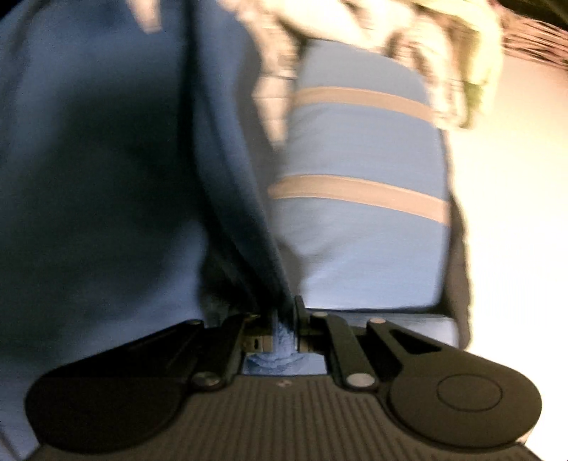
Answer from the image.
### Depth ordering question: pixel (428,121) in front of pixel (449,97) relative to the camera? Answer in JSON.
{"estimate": true}

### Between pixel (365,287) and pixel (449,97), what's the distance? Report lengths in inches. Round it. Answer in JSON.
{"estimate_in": 27}

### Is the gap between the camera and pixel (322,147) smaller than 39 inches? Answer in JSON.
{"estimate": true}

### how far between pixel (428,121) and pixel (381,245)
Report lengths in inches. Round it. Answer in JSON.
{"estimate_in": 12}

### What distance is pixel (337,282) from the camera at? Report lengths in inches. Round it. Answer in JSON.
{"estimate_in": 16}

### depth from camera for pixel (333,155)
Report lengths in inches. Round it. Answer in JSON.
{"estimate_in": 17}

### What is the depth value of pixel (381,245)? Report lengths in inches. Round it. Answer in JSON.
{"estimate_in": 16}

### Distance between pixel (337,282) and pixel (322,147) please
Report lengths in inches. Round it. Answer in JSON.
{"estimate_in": 9}

